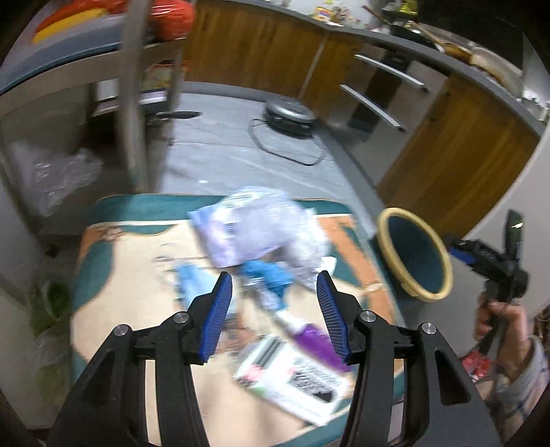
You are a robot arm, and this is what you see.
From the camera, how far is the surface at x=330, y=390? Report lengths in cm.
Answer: It's 19.1 cm away.
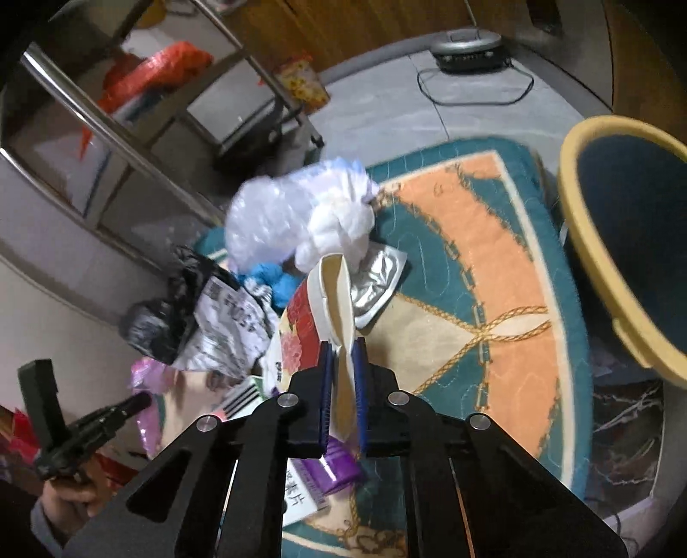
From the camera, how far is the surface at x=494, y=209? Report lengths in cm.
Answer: It's 18.1 cm away.
